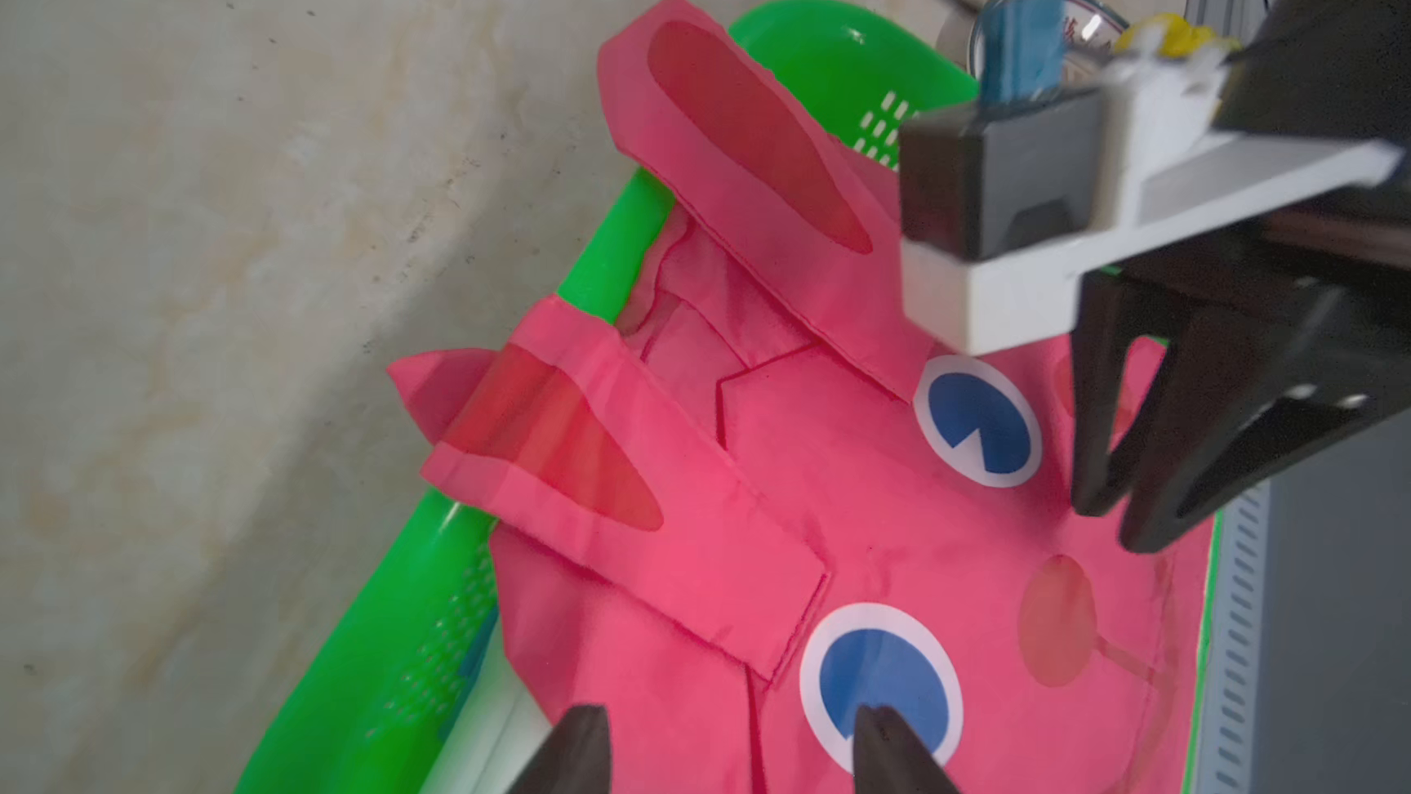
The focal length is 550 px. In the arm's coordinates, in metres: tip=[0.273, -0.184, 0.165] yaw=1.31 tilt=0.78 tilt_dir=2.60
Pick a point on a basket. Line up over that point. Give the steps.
Basket: pixel (353, 724)
Where the gripper would land: (659, 664)
Offset right in the image: about -0.075 m
Offset up in the image: about -0.012 m
Image right, in the arm's axes = (cos(yaw), sin(yaw)) = (cos(1.31), sin(1.31)) = (0.258, 0.966)
Image up, in the arm's axes = (-sin(yaw), cos(yaw)) = (-0.966, 0.258)
Move = offset right * image right + offset up * image up = -0.075 * (0.258, 0.966) + (-0.012) * (-0.966, 0.258) = (-0.008, -0.076) m
New position = tip + move = (0.273, -0.184) + (-0.008, -0.076) = (0.265, -0.260) m
Length of the move = sqrt((-0.008)^2 + (-0.076)^2) = 0.076 m
Lined up before moving (within 0.02 m)? 0.076 >= 0.02, so no
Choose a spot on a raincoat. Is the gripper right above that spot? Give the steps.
Raincoat: pixel (847, 502)
Where the gripper would land: (659, 664)
Offset right in the image: about 0.064 m
Offset up in the image: about 0.043 m
Image right, in the arm's axes = (cos(yaw), sin(yaw)) = (cos(1.31), sin(1.31)) = (0.258, 0.966)
Image up, in the arm's axes = (-sin(yaw), cos(yaw)) = (-0.966, 0.258)
Move = offset right * image right + offset up * image up = 0.064 * (0.258, 0.966) + 0.043 * (-0.966, 0.258) = (-0.025, 0.073) m
New position = tip + move = (0.273, -0.184) + (-0.025, 0.073) = (0.248, -0.111) m
Length of the move = sqrt((-0.025)^2 + 0.073^2) = 0.077 m
Lined up (within 0.02 m)? 0.077 >= 0.02, so no
